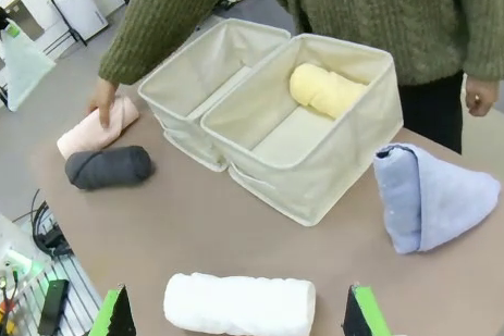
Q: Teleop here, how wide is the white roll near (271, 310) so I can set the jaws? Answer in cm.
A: 8.2 cm.
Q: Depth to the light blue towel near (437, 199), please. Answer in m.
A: 0.447 m.
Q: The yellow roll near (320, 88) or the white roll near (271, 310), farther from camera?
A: The yellow roll.
